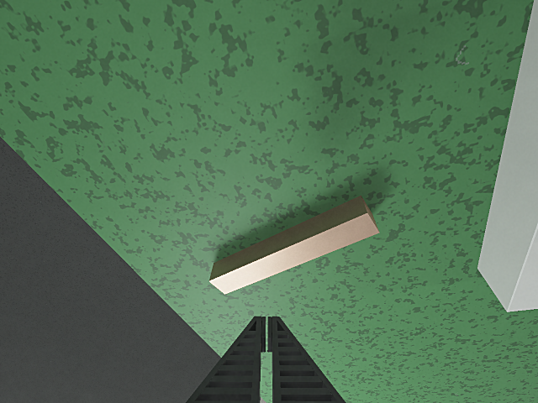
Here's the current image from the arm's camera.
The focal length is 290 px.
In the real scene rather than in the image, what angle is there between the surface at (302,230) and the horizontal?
90°

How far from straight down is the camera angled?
37°

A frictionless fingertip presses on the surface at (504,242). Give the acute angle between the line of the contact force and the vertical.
90°

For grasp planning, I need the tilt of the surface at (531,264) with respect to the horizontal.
0°

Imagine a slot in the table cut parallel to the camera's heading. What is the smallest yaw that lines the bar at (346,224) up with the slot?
52°

